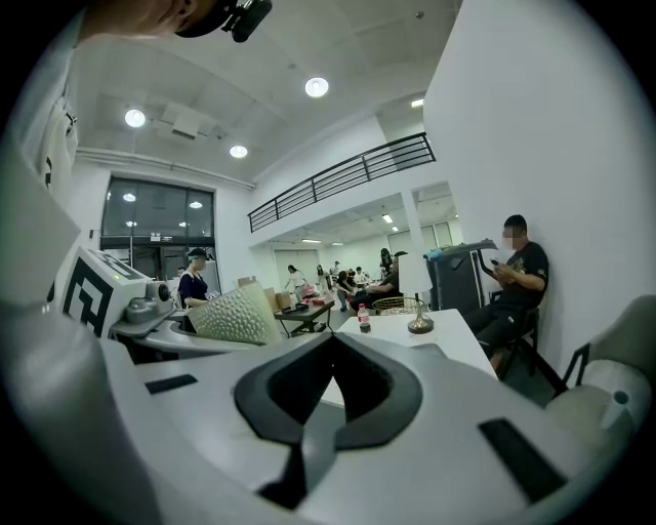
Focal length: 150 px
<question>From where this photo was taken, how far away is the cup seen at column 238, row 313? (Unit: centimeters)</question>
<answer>16.0</answer>
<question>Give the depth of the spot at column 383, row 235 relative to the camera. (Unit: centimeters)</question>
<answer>631.5</answer>
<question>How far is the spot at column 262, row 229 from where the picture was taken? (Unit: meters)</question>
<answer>4.939</answer>
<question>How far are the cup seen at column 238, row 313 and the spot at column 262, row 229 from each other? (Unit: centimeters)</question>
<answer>537.9</answer>
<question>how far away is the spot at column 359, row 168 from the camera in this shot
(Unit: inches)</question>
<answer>132.7</answer>
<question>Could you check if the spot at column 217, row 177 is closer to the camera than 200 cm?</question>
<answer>No.</answer>
